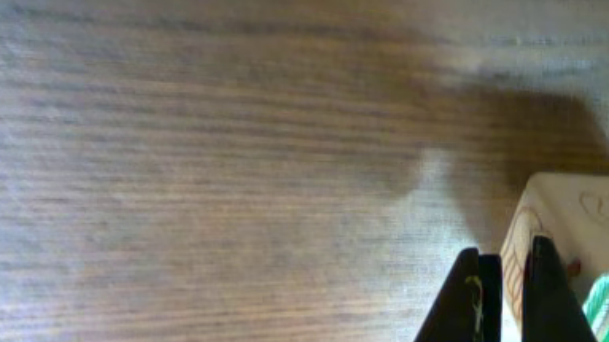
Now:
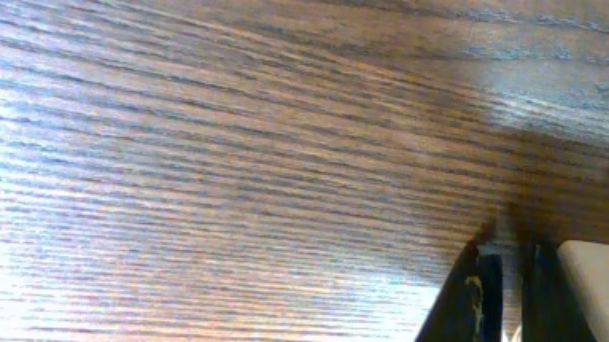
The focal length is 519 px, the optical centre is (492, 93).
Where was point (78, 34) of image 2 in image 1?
[302, 92]
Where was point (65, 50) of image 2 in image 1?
[293, 105]
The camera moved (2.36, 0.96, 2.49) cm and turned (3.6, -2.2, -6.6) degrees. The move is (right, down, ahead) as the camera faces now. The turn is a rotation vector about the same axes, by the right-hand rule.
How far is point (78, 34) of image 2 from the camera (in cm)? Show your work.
Match in image 1: (302, 92)
Lens distortion: small
With the camera's turn undone = (302, 92) rotated by (-3.6, 2.2, 6.6) degrees = (324, 104)
Shift in x = 324 - 78 = 246 px
Pixels from centre = 324 - 492 = -168 px
Depth = (focal length * move right - pixels from centre * move ahead) / shift = (519 * 2.36 - (-168) * 2.49) / 246 = (1224.84 - (-418.32)) / 246 = 1643.16 / 246 = 6.7 cm
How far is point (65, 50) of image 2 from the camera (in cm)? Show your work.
Match in image 1: (293, 105)
Lens distortion: small
With the camera's turn undone = (293, 105) rotated by (-3.6, 2.2, 6.6) degrees = (313, 116)
Shift in x = 313 - 65 = 248 px
Pixels from centre = 313 - 492 = -179 px
Depth = (focal length * move right - pixels from centre * move ahead) / shift = (519 * 2.36 - (-179) * 2.49) / 248 = (1224.84 - (-445.71)) / 248 = 1670.55 / 248 = 6.7 cm
